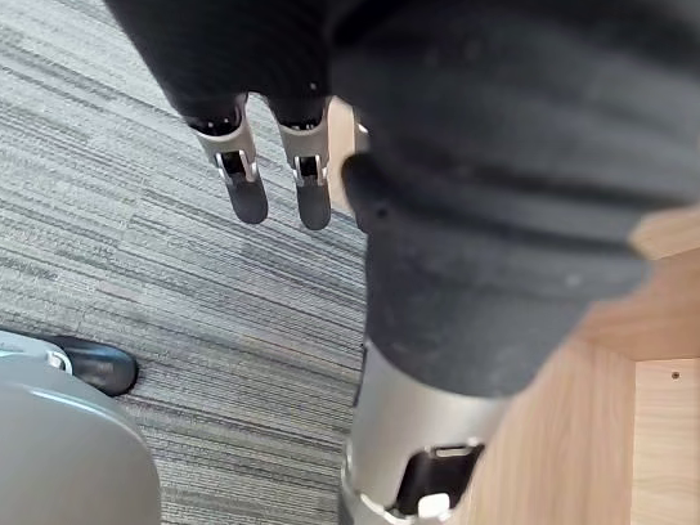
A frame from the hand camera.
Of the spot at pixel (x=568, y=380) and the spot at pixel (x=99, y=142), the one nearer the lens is the spot at pixel (x=99, y=142).
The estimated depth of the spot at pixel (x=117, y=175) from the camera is 59.1 centimeters.
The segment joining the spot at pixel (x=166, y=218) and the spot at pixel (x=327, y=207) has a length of 51.2 centimeters.
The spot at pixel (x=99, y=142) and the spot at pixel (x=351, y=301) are 44.3 centimeters apart.
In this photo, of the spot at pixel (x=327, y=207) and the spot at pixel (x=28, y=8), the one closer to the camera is the spot at pixel (x=327, y=207).
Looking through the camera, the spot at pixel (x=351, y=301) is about 66.7 centimeters away.
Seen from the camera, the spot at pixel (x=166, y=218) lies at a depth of 59.8 centimeters.
